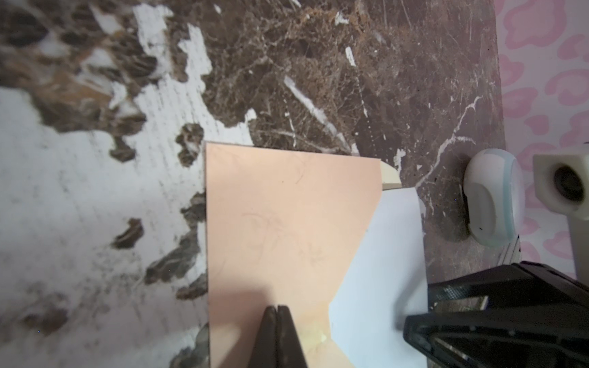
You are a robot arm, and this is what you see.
### Quick one: depth of the letter near (391, 267)? (Unit: meters) A rough figure will do. Leave out the unit.
0.15

### Quick one: depth of the point at (209, 28)? (Unit: meters) A rough figure will do. Leave out the unit.
0.08

### Quick one: depth of the point at (219, 16)? (Unit: meters) A rough figure will do. Leave out the unit.
0.09

### Quick one: depth of the point at (167, 179)? (Unit: meters) A rough figure will do. Leave out the unit.
0.07

### Quick one: depth of the point at (183, 242)? (Unit: meters) A rough figure will do. Leave out the unit.
0.07

### Quick one: depth of the point at (313, 238)? (Unit: meters) A rough figure will do. Leave out the unit.
0.11

### What distance separates the point at (219, 16) from the letter near (391, 267)? (Unit: meters) A rough figure will do. Leave out the unit.
0.15

